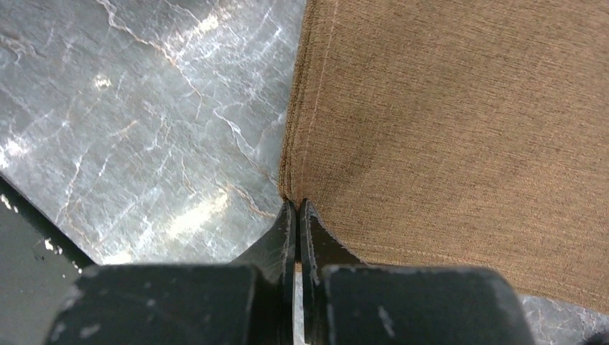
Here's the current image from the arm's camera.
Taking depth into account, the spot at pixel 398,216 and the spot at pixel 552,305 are 0.137 m apart.
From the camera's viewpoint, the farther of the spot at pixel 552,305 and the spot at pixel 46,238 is the spot at pixel 552,305.
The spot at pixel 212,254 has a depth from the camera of 0.160 m.
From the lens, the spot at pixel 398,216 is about 0.165 m away.
